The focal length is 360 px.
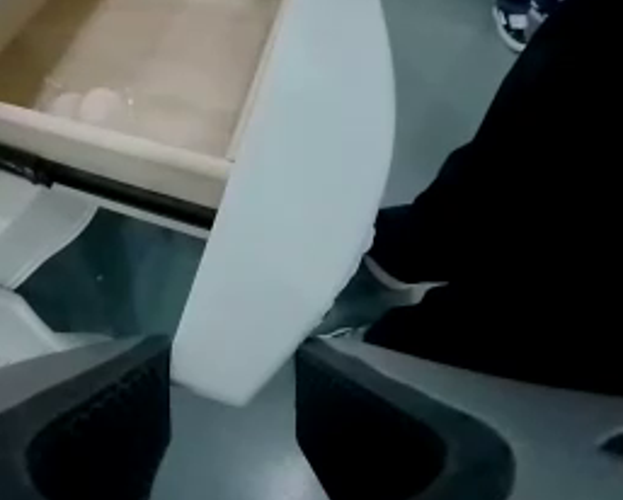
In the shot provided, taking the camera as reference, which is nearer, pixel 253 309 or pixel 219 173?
pixel 253 309

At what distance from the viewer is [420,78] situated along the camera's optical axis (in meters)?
1.087

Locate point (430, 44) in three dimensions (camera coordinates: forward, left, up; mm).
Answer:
(1141, -441, 683)

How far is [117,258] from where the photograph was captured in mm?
739

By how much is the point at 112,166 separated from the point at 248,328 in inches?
4.20

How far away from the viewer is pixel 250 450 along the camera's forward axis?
0.717 meters

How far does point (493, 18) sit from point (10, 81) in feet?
5.406

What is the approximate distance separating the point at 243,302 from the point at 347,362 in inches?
1.23

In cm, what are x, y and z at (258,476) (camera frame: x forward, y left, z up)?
(70.7, 8.8, -45.8)

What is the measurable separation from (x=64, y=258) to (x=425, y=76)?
116.1 cm

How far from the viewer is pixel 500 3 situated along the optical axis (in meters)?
1.256

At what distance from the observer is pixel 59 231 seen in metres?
0.256

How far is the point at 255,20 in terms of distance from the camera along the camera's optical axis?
269mm

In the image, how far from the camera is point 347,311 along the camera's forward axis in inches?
34.30

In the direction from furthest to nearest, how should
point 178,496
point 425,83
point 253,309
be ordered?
point 425,83 → point 178,496 → point 253,309

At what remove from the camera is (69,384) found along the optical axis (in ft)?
0.208

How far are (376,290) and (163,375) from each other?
82.4cm

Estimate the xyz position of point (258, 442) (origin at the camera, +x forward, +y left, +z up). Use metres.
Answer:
(0.722, 0.093, -0.390)

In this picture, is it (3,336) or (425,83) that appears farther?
(425,83)

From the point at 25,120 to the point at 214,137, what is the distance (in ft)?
0.406

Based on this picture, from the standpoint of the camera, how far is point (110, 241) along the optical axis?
2.436 ft

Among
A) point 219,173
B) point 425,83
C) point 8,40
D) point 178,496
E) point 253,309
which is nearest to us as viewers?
point 253,309
